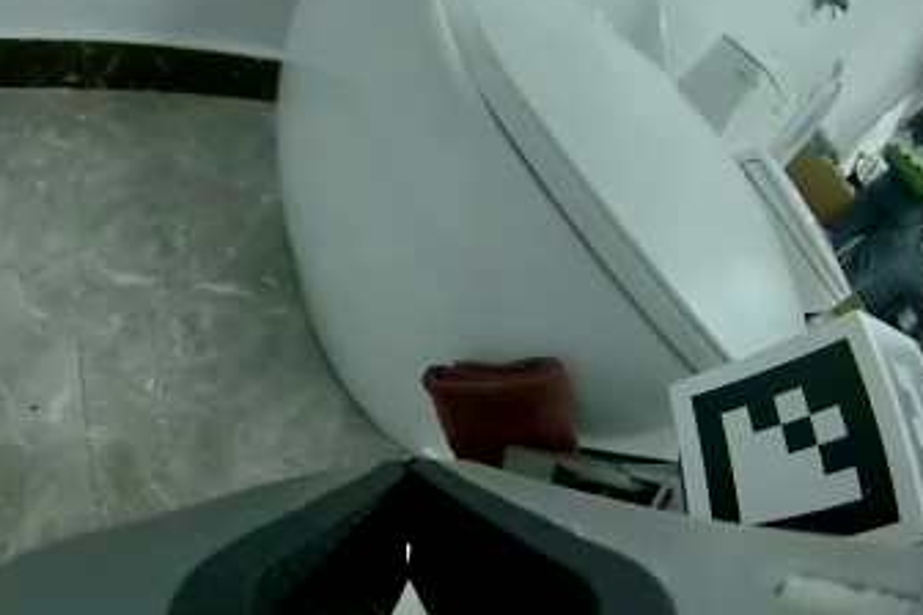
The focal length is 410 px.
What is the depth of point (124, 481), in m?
0.34
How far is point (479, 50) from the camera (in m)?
0.22
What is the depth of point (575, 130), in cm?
19.9
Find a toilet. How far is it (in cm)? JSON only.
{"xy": [504, 182], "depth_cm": 21.8}
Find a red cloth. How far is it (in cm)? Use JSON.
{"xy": [490, 410], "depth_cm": 21.3}
